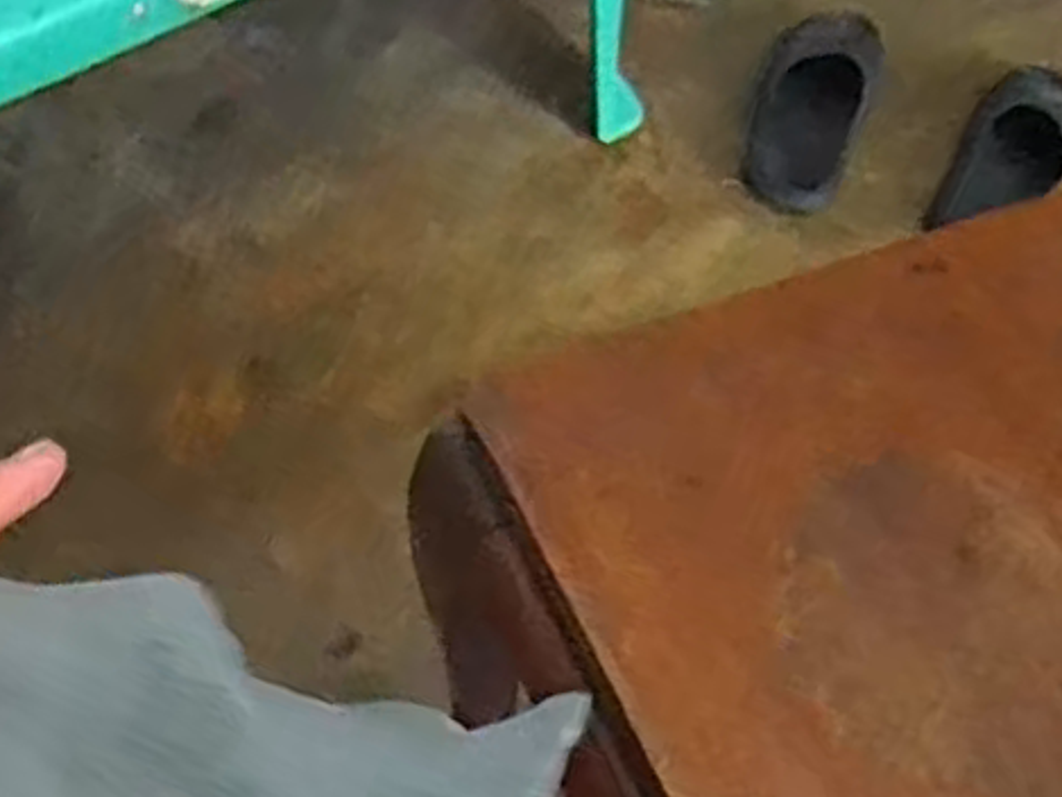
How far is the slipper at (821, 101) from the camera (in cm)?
137.4
